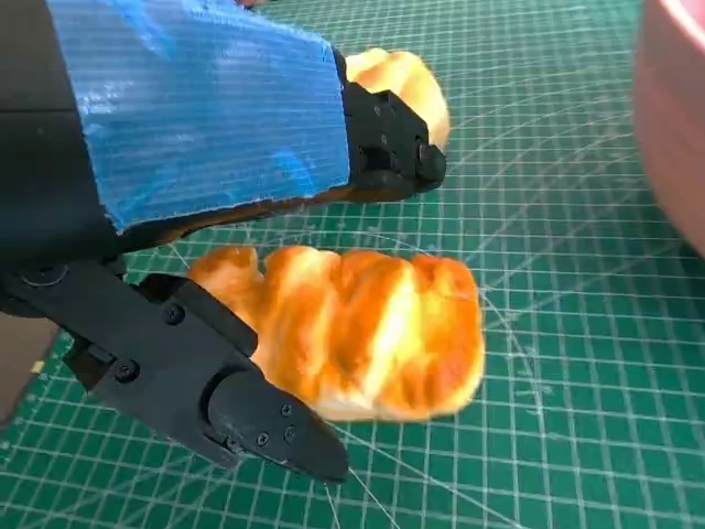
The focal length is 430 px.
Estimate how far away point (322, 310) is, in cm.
13.8
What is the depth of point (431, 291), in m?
0.141
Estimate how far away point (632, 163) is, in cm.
20.7
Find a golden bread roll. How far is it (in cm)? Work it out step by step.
Position in the image: (400, 72)
Opposite edges: (363, 53), (449, 119)
Size in pixels = sqrt((449 - 363)^2 + (119 - 53)^2) = 108 px
Real size: about 5.4 cm
Depth = focal length * real size / size in pixels = 430 * 5.4 / 108 = 21.5 cm
